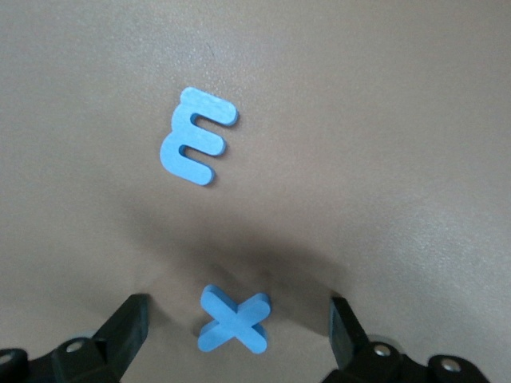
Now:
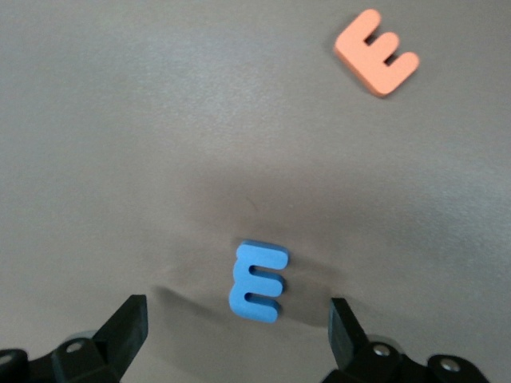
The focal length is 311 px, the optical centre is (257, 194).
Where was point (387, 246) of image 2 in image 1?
[344, 130]
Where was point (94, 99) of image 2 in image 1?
out of view
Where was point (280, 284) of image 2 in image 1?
[222, 142]
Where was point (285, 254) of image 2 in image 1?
[235, 109]
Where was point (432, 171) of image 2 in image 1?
[405, 56]
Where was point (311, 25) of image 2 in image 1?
out of view
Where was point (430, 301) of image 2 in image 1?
[375, 198]
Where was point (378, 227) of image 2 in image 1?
[338, 105]
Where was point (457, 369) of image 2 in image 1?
on the gripper
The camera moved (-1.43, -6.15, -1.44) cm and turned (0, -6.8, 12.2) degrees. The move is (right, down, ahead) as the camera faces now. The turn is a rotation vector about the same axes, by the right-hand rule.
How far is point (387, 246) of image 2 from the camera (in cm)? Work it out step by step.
In image 1: (344, 130)
Lens distortion: small
With the camera's turn undone = (344, 130) rotated by (0, 6.8, -12.2) degrees = (369, 106)
Parallax in y = 106 - 246 = -140 px
Pixels from centre = 106 - 194 = -88 px
Depth = (focal length × move down - pixels from centre × move ahead) / parallax = (311 × (-6.15) - (-88) × (-1.44)) / (-140) = (-1912.65 - 126.72) / (-140) = -2039.37 / (-140) = 14.6 cm
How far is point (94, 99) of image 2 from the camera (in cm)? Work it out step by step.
In image 1: out of view, so can't triangulate
Estimated depth ≈ 14.8 cm
